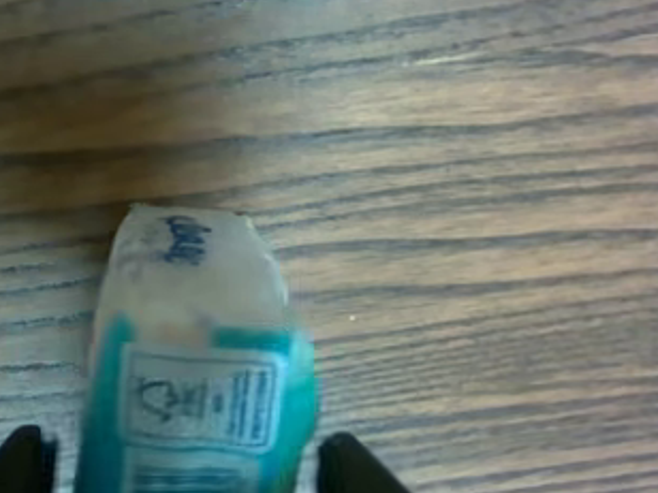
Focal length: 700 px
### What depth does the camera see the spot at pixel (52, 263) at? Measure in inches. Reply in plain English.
The distance between the lens and the spot at pixel (52, 263) is 4.7in.

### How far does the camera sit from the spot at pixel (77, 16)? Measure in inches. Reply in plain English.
In this image, the depth of the spot at pixel (77, 16) is roughly 4.3in.

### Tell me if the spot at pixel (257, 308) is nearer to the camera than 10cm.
Yes.

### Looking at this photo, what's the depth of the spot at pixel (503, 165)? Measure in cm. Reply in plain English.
From the viewpoint of this photo, the spot at pixel (503, 165) is 14.0cm away.

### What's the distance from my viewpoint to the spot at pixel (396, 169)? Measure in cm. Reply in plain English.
Looking through the camera, the spot at pixel (396, 169) is about 13.3cm away.

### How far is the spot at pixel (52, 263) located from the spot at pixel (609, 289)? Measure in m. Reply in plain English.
The spot at pixel (52, 263) and the spot at pixel (609, 289) are 0.113m apart.

